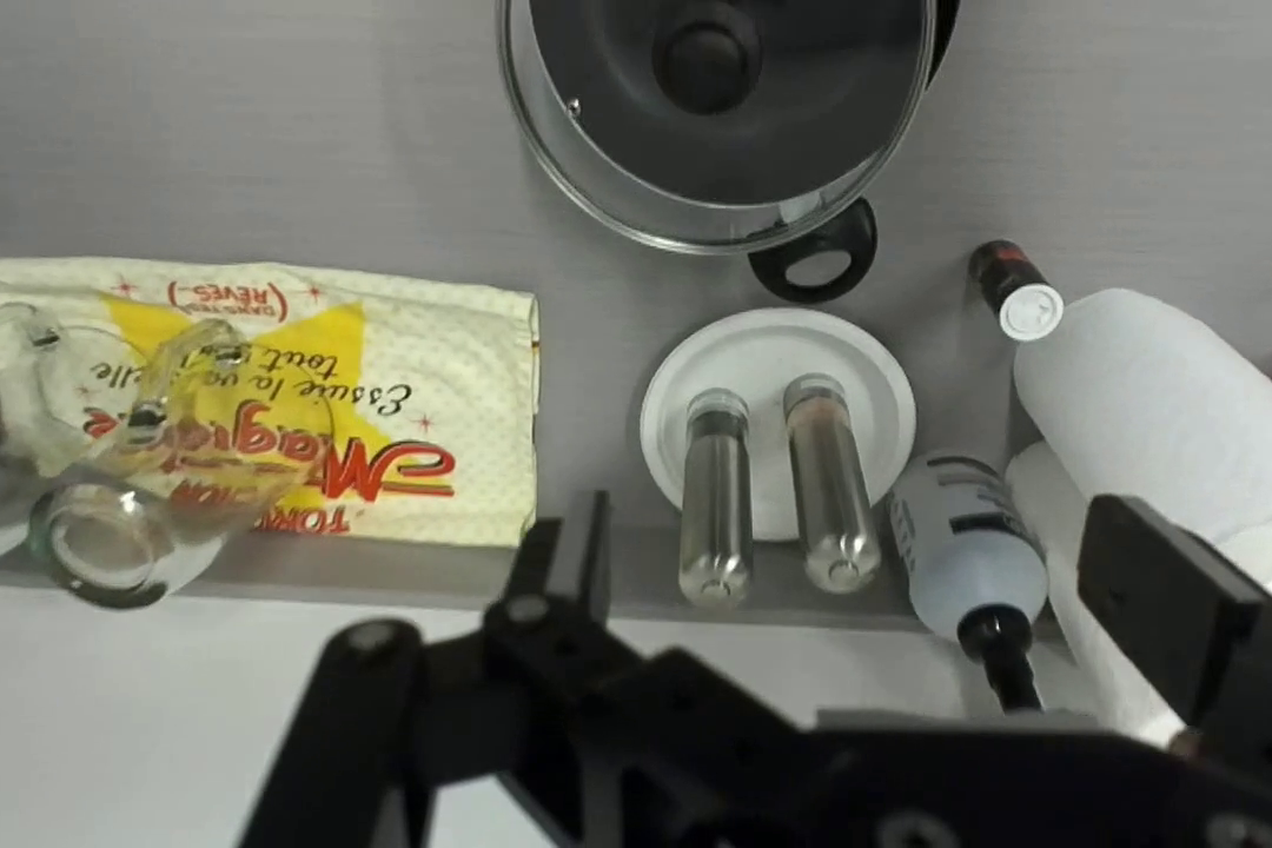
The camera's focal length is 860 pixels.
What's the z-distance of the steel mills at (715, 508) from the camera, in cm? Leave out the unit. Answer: 61
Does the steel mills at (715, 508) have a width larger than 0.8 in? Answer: Yes.
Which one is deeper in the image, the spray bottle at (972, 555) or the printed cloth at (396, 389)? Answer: printed cloth
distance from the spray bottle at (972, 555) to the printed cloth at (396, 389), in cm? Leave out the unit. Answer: 49
